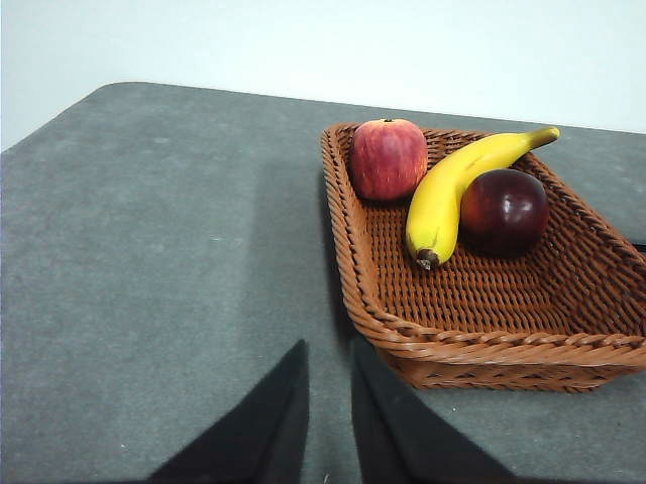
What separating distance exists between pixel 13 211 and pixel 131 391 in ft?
0.714

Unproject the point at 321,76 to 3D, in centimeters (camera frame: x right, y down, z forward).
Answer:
(-1.4, -24.9, 68.6)

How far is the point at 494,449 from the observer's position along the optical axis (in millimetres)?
233

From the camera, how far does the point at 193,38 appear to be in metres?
0.649

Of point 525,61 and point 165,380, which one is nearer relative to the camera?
point 165,380

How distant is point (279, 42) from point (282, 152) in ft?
0.760

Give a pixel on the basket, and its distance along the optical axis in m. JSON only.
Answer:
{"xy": [373, 303], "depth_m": 0.225}

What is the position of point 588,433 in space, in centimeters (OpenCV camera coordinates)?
(13.9, 10.3, 24.8)

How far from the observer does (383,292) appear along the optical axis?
1.018ft

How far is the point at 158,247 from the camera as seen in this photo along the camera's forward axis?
1.124ft

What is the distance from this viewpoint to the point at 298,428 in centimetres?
10.1

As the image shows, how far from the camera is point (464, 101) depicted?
0.715m

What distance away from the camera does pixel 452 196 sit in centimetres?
35.9

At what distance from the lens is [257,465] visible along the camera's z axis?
0.232 feet

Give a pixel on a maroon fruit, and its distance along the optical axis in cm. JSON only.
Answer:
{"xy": [505, 210], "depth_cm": 33.4}

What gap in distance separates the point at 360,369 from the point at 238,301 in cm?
21.1

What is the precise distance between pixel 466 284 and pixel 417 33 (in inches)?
18.28

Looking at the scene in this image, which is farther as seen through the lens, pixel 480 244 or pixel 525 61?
pixel 525 61

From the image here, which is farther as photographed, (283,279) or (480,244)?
(480,244)
